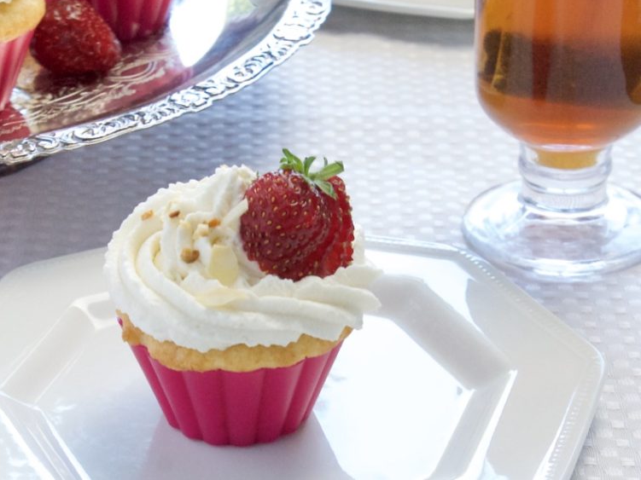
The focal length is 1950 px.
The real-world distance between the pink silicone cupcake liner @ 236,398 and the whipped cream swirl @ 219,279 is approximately 0.036 m.
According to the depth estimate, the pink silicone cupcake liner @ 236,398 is 0.542 m from the camera.
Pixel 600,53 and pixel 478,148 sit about 0.117 m from each other.
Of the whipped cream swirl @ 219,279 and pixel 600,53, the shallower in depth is the whipped cream swirl @ 219,279.
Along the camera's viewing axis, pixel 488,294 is 0.601 m out.
